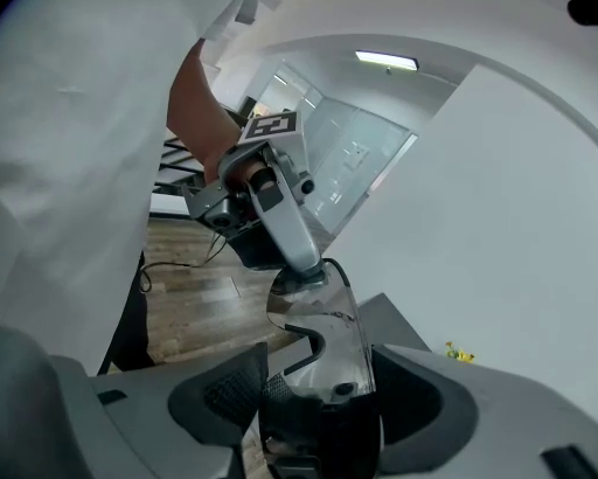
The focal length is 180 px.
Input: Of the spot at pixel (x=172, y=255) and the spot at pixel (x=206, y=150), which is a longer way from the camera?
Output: The spot at pixel (x=172, y=255)
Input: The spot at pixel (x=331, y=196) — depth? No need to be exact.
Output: Around 321 cm
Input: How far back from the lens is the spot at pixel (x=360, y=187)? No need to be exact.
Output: Around 283 cm
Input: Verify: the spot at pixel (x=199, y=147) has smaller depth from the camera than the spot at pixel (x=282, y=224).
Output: No
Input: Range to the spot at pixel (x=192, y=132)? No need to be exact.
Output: Around 19 cm
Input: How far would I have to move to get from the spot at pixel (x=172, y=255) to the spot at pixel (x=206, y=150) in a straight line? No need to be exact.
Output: Around 131 cm
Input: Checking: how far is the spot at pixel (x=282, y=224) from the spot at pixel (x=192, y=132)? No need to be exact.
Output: Around 18 cm
